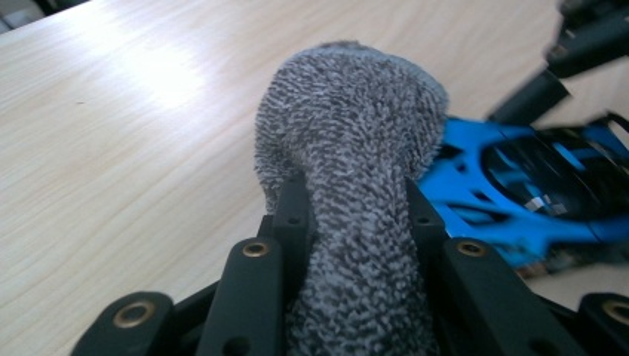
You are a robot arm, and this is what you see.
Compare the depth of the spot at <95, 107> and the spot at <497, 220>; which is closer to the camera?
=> the spot at <497, 220>
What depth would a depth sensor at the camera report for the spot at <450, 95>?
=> 9.1 inches
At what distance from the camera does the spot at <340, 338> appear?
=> 2.5 inches
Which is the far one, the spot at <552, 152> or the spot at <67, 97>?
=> the spot at <67, 97>
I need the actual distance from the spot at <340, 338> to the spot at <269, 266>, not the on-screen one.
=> 0.8 inches
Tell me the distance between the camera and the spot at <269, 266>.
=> 2.6 inches
